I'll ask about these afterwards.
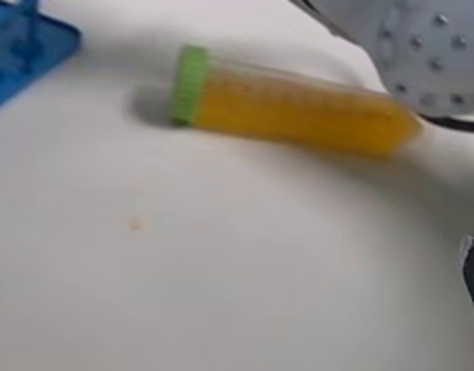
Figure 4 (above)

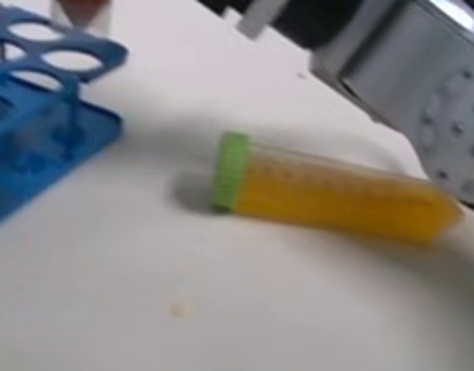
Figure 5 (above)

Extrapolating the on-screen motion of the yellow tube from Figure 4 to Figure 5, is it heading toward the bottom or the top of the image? The bottom.
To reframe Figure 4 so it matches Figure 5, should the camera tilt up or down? Up.
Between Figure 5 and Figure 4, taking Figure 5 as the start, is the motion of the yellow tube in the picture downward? No.
